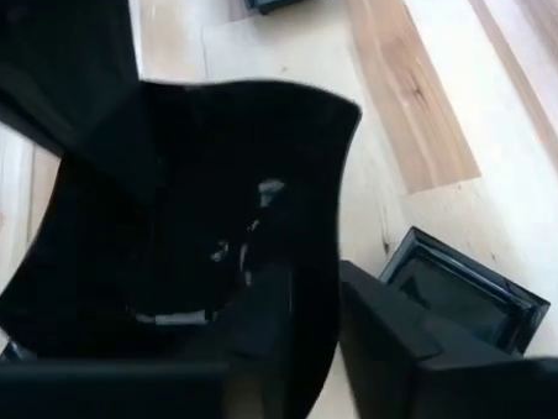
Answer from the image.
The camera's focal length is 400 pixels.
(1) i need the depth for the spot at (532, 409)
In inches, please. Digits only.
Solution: 1.4
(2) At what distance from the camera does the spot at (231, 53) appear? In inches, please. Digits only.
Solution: 10.3
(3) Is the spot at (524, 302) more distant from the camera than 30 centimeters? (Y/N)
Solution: N
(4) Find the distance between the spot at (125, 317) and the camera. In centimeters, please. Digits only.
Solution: 12.3
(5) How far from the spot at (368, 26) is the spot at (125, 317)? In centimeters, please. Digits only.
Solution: 22.1
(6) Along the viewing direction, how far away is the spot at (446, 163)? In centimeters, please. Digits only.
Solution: 20.9
